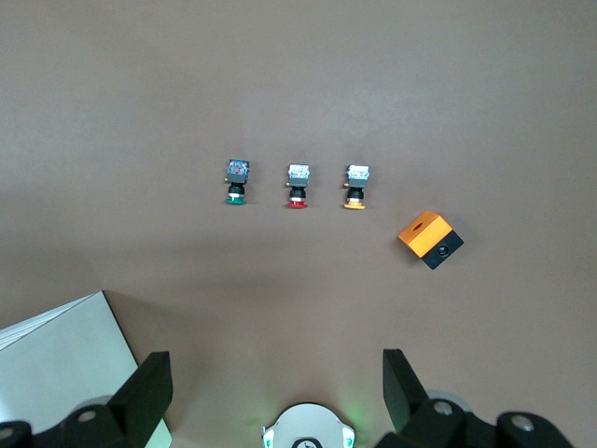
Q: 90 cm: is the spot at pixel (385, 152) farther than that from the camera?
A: no
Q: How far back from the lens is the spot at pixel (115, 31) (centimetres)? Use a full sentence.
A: The camera depth at the spot at pixel (115, 31) is 63.0 cm.
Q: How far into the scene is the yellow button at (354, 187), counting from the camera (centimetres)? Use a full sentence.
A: Relative to the camera, the yellow button at (354, 187) sits at a depth of 64.3 cm.
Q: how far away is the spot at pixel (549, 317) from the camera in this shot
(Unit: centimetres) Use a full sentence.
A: The distance from the camera to the spot at pixel (549, 317) is 70.1 cm.
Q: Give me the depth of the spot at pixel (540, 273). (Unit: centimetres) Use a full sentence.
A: The spot at pixel (540, 273) has a depth from the camera of 68.6 cm.
